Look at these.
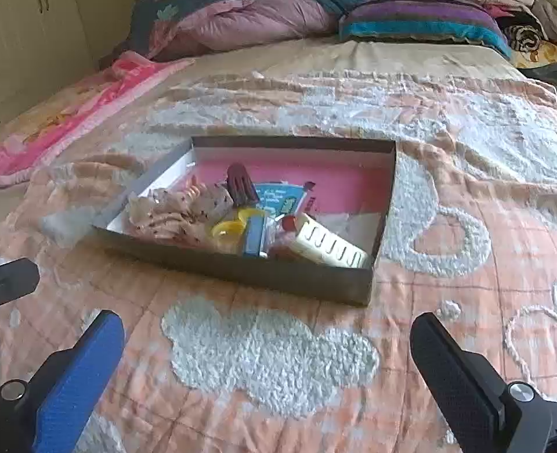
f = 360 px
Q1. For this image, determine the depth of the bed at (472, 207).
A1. 34 centimetres

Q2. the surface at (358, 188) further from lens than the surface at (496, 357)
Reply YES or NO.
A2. YES

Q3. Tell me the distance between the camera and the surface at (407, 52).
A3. 96 centimetres

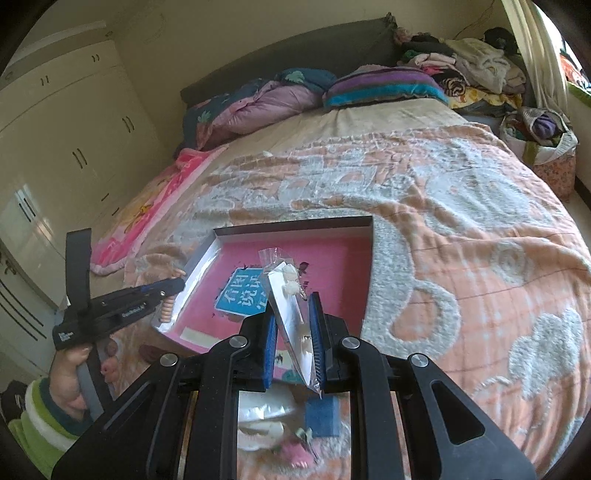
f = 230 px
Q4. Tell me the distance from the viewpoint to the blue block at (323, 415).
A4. 16 centimetres

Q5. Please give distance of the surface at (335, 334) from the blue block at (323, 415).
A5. 14 centimetres

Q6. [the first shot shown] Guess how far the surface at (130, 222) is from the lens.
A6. 41 centimetres

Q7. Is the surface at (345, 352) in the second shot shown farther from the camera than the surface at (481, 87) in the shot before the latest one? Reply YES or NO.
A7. NO

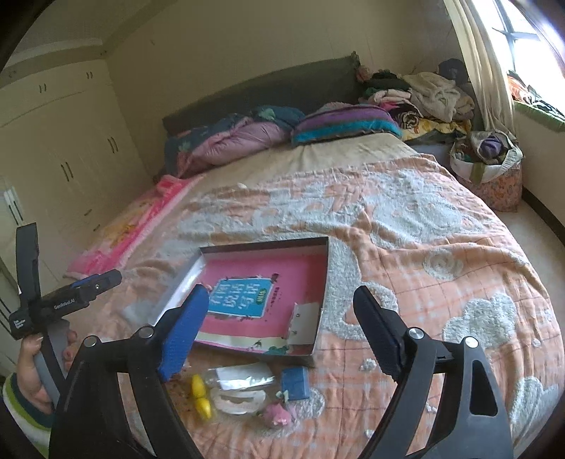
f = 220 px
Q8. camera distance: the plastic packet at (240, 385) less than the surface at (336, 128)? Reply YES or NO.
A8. YES

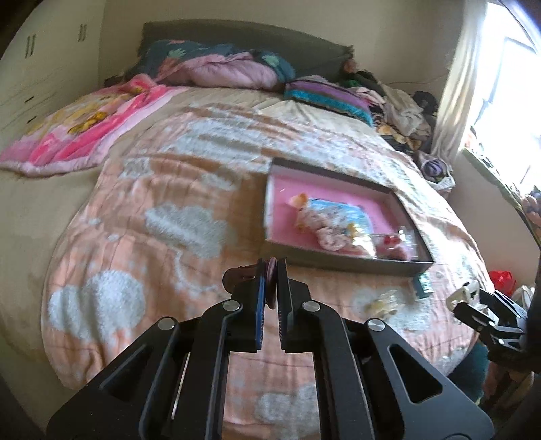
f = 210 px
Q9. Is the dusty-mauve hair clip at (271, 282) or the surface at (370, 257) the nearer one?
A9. the dusty-mauve hair clip at (271, 282)

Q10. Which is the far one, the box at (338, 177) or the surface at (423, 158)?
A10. the surface at (423, 158)

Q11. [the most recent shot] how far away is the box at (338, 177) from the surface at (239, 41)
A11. 189 centimetres

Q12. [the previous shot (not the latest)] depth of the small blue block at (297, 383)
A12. 21 centimetres

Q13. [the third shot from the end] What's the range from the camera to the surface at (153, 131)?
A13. 224 centimetres

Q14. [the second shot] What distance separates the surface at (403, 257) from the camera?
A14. 27 centimetres

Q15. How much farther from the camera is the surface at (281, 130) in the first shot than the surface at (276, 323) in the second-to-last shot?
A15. 24 centimetres

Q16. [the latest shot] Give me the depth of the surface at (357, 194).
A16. 44 centimetres

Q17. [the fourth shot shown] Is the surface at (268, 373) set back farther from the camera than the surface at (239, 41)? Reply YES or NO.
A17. NO

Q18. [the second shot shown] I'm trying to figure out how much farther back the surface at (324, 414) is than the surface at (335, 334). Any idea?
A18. 7 centimetres

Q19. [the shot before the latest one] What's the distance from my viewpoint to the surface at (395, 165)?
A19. 62 centimetres

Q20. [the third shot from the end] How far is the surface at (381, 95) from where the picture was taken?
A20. 85 centimetres

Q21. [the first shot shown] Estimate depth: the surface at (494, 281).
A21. 26 centimetres

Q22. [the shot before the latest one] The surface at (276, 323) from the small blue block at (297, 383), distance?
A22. 11 centimetres

